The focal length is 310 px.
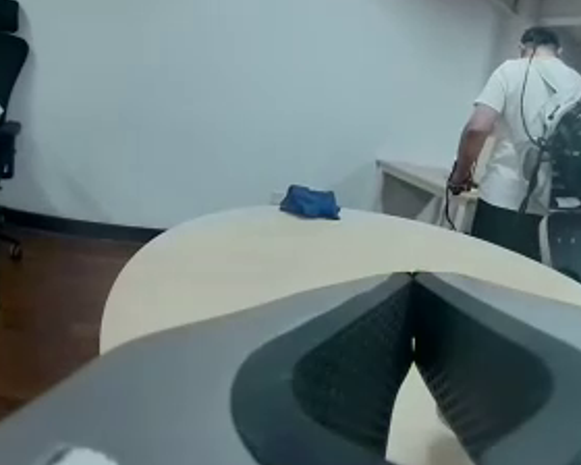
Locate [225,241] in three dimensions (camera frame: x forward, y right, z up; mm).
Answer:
(648, -124, -19)

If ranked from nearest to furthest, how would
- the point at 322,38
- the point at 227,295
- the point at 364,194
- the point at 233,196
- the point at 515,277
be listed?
the point at 227,295
the point at 515,277
the point at 322,38
the point at 233,196
the point at 364,194

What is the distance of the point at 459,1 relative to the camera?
5.974 feet

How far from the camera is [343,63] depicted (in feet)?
6.133

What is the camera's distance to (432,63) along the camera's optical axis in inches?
80.25

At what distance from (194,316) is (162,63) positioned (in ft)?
5.406

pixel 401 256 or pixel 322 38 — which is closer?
pixel 401 256

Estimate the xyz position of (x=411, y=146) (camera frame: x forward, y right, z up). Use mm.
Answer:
(2332, 951, 670)

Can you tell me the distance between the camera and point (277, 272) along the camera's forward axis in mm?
575

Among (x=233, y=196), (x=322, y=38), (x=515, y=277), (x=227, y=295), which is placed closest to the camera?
(x=227, y=295)

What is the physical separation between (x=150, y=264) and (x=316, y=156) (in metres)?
1.753

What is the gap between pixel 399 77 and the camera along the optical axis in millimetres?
2019

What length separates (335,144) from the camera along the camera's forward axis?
2130 mm

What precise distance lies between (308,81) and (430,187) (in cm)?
104.3

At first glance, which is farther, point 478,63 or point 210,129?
point 478,63

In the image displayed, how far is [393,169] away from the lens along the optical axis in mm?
2135

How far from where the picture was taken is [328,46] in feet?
5.883

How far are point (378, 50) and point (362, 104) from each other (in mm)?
415

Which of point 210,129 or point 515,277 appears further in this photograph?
point 210,129

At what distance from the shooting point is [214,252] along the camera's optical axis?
0.599 m

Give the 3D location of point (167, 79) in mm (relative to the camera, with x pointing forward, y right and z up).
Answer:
(1667, -729, 775)

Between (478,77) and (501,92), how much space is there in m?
1.895

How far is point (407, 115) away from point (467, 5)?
1.184 m
